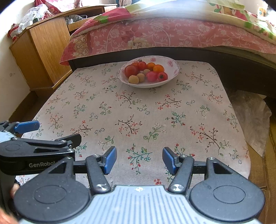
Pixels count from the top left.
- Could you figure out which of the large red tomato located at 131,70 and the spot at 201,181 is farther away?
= large red tomato located at 131,70
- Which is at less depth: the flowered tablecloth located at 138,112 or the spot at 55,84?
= flowered tablecloth located at 138,112
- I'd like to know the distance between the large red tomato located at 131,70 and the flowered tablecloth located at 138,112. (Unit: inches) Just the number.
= 5
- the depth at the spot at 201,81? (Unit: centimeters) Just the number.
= 32
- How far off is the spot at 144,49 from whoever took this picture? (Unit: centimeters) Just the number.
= 42
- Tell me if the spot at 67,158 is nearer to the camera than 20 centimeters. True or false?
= true
